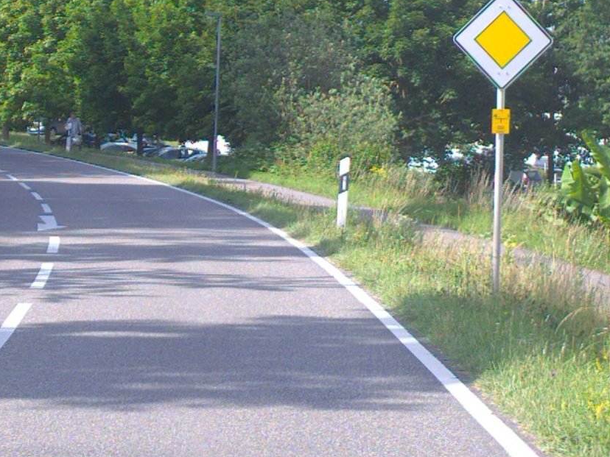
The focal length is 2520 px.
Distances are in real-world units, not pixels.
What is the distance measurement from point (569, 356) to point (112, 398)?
364 centimetres

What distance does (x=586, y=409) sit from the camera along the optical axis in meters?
13.8

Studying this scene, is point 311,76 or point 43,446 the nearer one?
point 43,446

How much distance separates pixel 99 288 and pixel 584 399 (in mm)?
11239

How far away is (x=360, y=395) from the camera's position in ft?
49.7

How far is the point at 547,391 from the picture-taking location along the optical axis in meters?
14.1

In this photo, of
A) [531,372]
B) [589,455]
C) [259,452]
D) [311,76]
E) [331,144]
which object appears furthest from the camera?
[311,76]

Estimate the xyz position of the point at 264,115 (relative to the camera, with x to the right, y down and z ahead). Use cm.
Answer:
(-120, -335, 7518)

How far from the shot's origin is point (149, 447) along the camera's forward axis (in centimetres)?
1251

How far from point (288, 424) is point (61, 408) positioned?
4.61 feet

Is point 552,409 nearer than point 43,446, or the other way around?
point 43,446

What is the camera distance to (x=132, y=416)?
1389 centimetres

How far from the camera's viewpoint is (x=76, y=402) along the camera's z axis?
14608 mm

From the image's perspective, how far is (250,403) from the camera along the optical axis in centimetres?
1471

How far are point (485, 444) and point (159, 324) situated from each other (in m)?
7.64

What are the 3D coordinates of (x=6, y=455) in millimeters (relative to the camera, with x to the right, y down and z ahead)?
(-1448, 1097, 12267)

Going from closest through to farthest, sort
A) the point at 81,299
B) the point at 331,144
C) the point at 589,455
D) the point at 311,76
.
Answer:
the point at 589,455 < the point at 81,299 < the point at 331,144 < the point at 311,76

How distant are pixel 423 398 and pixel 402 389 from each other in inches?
21.0

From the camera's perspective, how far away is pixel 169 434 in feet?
43.1

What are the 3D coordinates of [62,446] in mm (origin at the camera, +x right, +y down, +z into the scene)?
(-1215, 1086, 12640)

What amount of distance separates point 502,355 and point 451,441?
11.1 feet

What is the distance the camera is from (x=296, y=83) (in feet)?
248

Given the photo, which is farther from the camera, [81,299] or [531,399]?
[81,299]
